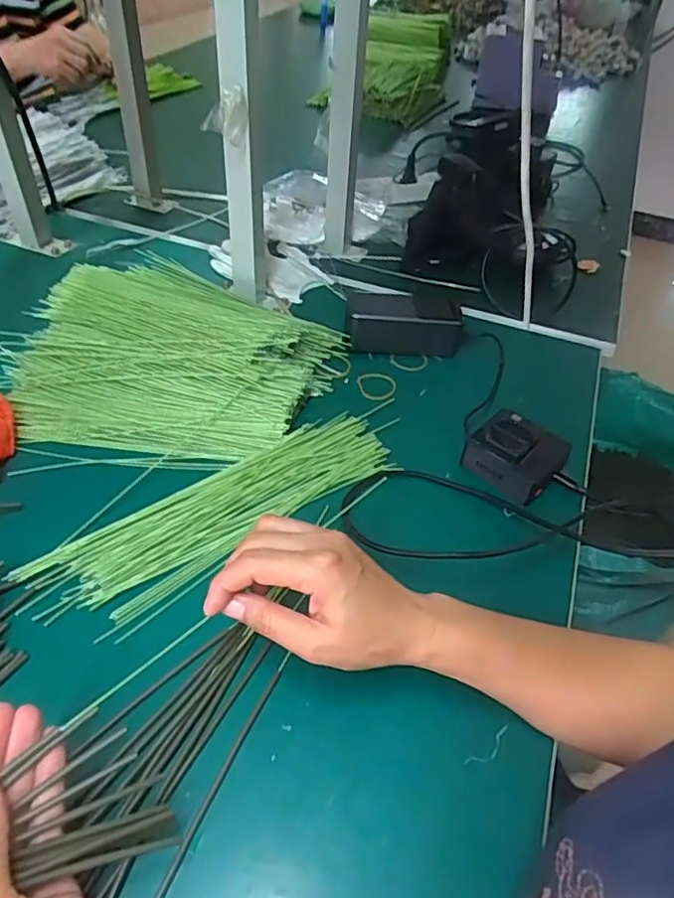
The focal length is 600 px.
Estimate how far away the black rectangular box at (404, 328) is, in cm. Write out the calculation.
Edge pixels: (345, 321), (463, 327)
Physical size ~ 13.6 cm
Size in the image = sqrt((463 - 345)**2 + (327 - 321)**2) = 118 px
Depth = focal length * physical size / size in the image = 600 * 13.6 / 118 = 69.2 cm
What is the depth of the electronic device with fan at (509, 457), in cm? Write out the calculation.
Edge pixels: (477, 428), (550, 482)
Physical size ~ 8.5 cm
Size in the image = sqrt((550 - 477)**2 + (482 - 428)**2) = 91 px
Depth = focal length * physical size / size in the image = 600 * 8.5 / 91 = 56.0 cm
